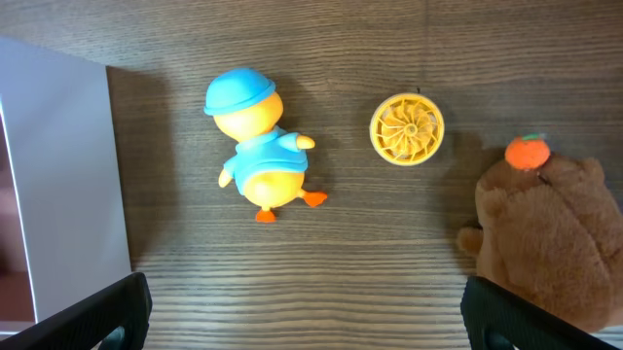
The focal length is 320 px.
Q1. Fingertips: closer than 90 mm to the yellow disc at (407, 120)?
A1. No

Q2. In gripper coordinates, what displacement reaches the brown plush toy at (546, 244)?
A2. 134 mm right, then 39 mm down, then 73 mm forward

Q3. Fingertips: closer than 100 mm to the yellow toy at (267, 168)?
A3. No

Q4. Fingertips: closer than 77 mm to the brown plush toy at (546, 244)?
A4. No

